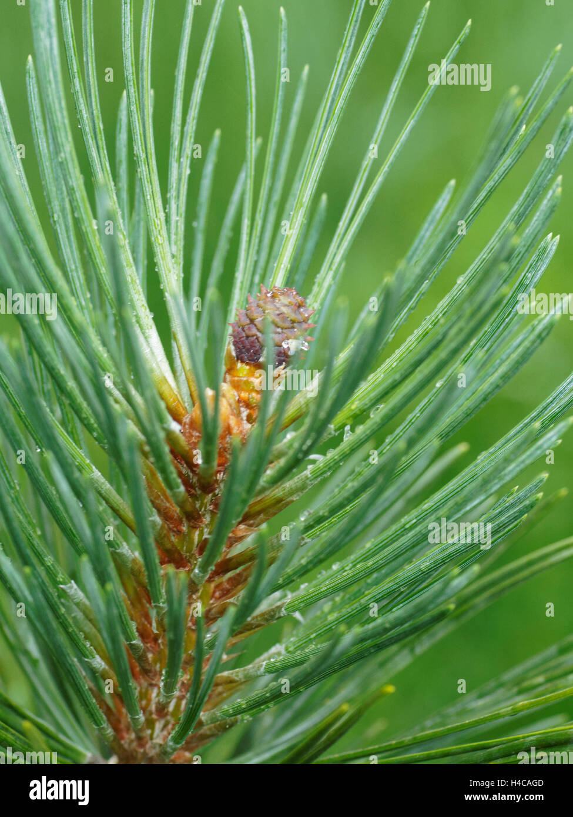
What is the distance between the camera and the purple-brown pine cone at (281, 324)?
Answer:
13.4 cm
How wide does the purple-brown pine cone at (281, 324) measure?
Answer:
0.9 cm
